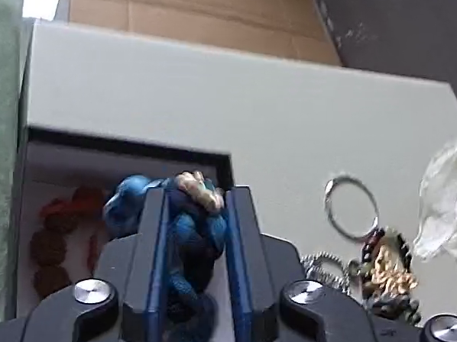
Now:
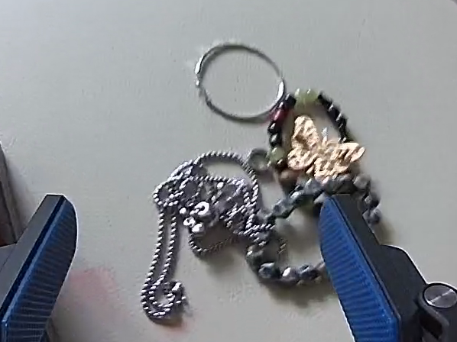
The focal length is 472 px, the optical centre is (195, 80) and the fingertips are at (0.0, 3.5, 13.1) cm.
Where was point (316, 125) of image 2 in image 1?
[392, 255]
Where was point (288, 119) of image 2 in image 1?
[377, 246]
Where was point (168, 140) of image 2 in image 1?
[300, 235]
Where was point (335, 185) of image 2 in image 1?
[398, 301]
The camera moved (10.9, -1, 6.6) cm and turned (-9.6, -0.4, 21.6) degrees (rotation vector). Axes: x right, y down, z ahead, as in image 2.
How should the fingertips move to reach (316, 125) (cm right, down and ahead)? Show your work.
Same point in image 1: (392, 255)
Lens distortion: too large to triangulate
Estimated depth ~ 25.9 cm
Right of the camera ~ 6.8 cm
Down from the camera ~ 2.6 cm
Offset = (right, down, depth) - fingertips = (6.8, 2.6, 25.9) - (0.0, 3.5, 13.1) = (6.8, -0.9, 12.8) cm
Between the fingers? no
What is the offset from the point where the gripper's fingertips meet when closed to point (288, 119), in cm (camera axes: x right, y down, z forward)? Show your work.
Same point in image 1: (377, 246)
Lens distortion: too large to triangulate
Estimated depth ~ 25.8 cm
Right of the camera = (x - centre x) * depth / focal length = (288 - 195) * 25.8 / 472 = 5.1 cm
Down from the camera = (y - centre y) * depth / focal length = (119 - 80) * 25.8 / 472 = 2.1 cm
Offset = (right, down, depth) - fingertips = (5.1, 2.1, 25.8) - (0.0, 3.5, 13.1) = (5.1, -1.4, 12.7) cm
Between the fingers? no
